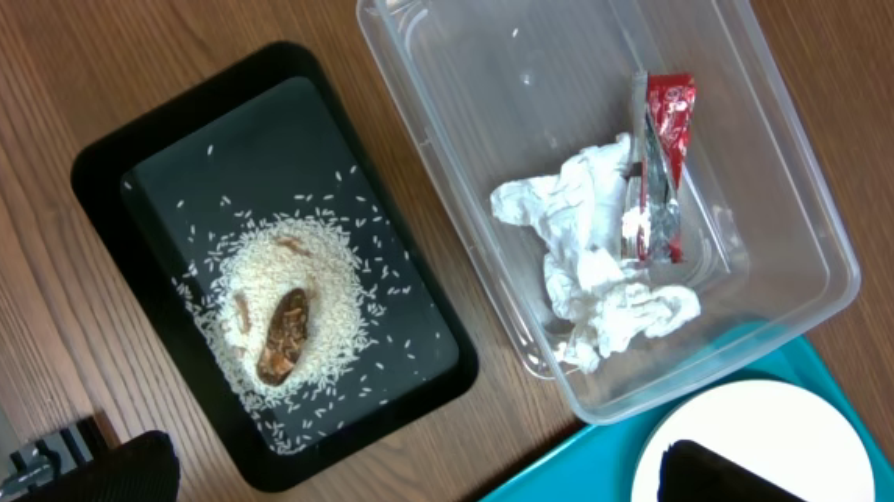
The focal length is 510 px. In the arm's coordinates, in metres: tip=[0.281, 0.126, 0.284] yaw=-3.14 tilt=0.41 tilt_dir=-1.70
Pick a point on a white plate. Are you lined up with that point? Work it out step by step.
White plate: pixel (760, 421)
Where the gripper would land: (398, 307)
Offset right in the image ≈ 0.283 m
Offset up in the image ≈ -0.087 m
Image right, in the arm's axes = (cos(yaw), sin(yaw)) = (cos(-3.14), sin(-3.14)) = (-1.000, -0.002)
Image up, in the arm's axes = (-sin(yaw), cos(yaw)) = (0.002, -1.000)
Move = offset right · image right + offset up · image up = 0.283 · (-1.000, -0.002) + (-0.087) · (0.002, -1.000) = (-0.283, 0.086) m
Target = tip + move = (0.281, 0.126) + (-0.283, 0.086) = (-0.002, 0.212) m
Distance to move = √((-0.283)² + 0.086²) = 0.296 m
Lined up (within 0.02 m)? 0.296 ≥ 0.02, so no
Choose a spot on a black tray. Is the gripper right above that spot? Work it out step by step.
Black tray: pixel (261, 114)
Where the gripper would land: (398, 307)
Offset right in the image ≈ -0.101 m
Offset up in the image ≈ 0.141 m
Image right, in the arm's axes = (cos(yaw), sin(yaw)) = (cos(-3.14), sin(-3.14)) = (-1.000, -0.002)
Image up, in the arm's axes = (-sin(yaw), cos(yaw)) = (0.002, -1.000)
Move = offset right · image right + offset up · image up = -0.101 · (-1.000, -0.002) + 0.141 · (0.002, -1.000) = (0.101, -0.141) m
Target = tip + move = (0.281, 0.126) + (0.101, -0.141) = (0.382, -0.015) m
Distance to move = √(0.101² + (-0.141)²) = 0.173 m
Lined up (within 0.02 m)? 0.173 ≥ 0.02, so no
